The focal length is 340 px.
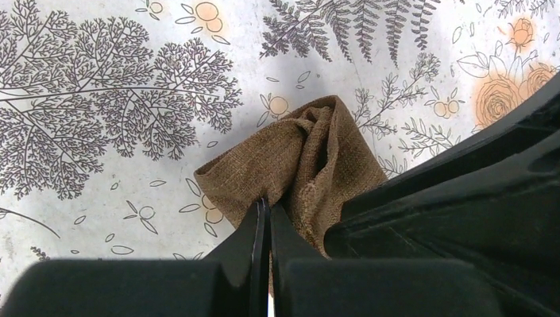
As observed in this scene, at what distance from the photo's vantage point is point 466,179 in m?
0.098

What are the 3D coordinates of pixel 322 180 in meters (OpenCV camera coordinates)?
(0.018, 0.010, 0.146)

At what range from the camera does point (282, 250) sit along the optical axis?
89 millimetres

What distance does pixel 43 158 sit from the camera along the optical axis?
0.151 m

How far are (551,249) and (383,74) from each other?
138 mm

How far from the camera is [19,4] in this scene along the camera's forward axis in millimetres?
149

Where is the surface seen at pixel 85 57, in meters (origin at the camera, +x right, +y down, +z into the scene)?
(-0.091, -0.047, 0.156)

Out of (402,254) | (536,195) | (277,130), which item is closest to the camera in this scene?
(536,195)

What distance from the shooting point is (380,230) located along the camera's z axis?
0.366ft

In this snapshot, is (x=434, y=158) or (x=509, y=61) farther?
(x=509, y=61)

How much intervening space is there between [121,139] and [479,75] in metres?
0.219

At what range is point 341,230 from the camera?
0.124 m

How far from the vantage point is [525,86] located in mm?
236

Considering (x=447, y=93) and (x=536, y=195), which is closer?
(x=536, y=195)

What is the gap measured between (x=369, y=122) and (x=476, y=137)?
84 mm

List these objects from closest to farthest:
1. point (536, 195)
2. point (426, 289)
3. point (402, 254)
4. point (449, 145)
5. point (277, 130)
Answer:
point (426, 289) < point (536, 195) < point (402, 254) < point (277, 130) < point (449, 145)

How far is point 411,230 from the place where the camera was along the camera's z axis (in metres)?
0.105

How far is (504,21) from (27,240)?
304mm

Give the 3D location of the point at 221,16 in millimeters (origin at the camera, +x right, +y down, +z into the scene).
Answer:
(-30, -73, 175)

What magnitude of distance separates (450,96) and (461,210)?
147mm

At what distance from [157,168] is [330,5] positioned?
130 mm

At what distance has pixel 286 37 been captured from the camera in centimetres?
18.5

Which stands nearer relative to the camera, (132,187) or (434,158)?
(434,158)
